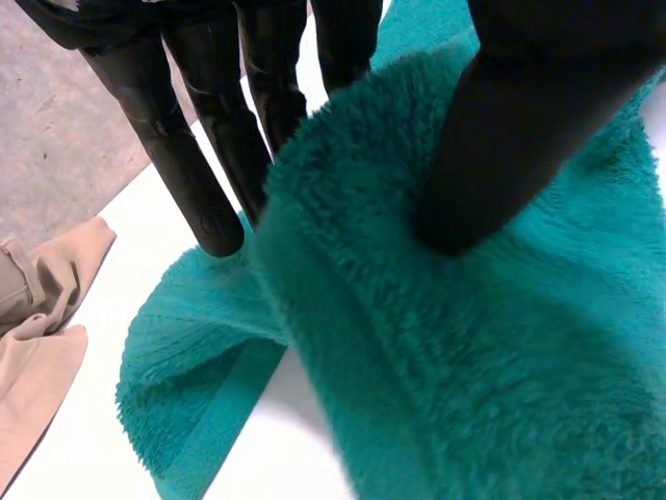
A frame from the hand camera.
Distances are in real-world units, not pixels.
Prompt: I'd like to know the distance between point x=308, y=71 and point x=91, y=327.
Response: The vector from point x=308, y=71 to point x=91, y=327 has a length of 0.35m.

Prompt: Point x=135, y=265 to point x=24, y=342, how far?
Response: Measured point to point, point x=135, y=265 and point x=24, y=342 are 0.11m apart.

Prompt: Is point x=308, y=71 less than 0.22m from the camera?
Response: No

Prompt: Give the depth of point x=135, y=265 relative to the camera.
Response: The distance from the camera to point x=135, y=265 is 0.36m.

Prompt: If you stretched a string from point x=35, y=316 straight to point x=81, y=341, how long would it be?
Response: The distance of point x=35, y=316 from point x=81, y=341 is about 0.04m.

